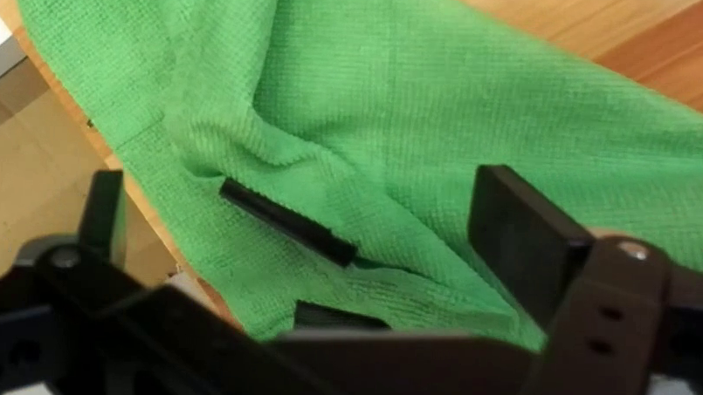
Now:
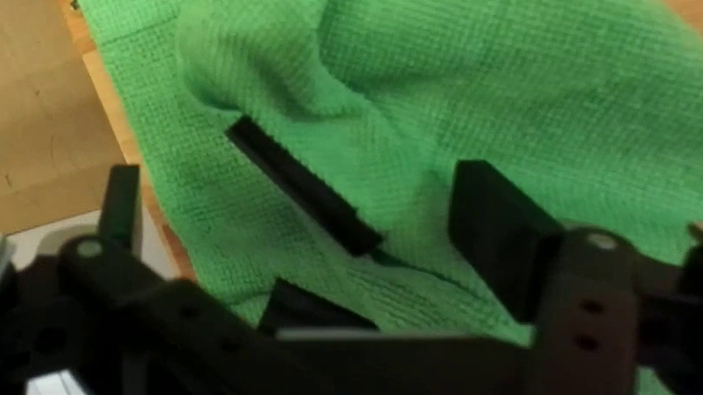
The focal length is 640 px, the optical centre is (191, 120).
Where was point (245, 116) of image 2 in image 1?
[228, 178]
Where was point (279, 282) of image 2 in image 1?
[298, 303]
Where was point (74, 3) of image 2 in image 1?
[89, 122]
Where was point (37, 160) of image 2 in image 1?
hidden
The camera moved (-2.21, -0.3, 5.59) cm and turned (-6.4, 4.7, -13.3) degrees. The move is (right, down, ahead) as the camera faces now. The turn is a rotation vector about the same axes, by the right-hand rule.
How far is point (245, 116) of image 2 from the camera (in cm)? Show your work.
Match in image 1: (228, 178)
Lens distortion: small
Without the rotation = (228, 178) rotated by (6.4, -4.7, 13.3) degrees = (170, 108)
Parallax in x = 170 - 245 = -75 px
Pixels from centre = 170 - 191 = -21 px
Depth = (focal length * move right - pixels from centre * move ahead) / parallax = (640 * (-2.21) - (-21) * 5.59) / (-75) = (-1414.4 - (-117.39)) / (-75) = -1297.01 / (-75) = 17.3 cm
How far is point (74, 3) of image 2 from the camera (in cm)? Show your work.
Match in image 1: (89, 122)
Lens distortion: small
Without the rotation = (89, 122) rotated by (6.4, -4.7, 13.3) degrees = (44, 20)
Parallax in x = 44 - 74 = -30 px
Pixels from centre = 44 - 191 = -147 px
Depth = (focal length * move right - pixels from centre * move ahead) / parallax = (640 * (-2.21) - (-147) * 5.59) / (-30) = (-1414.4 - (-821.73)) / (-30) = -592.67 / (-30) = 19.8 cm
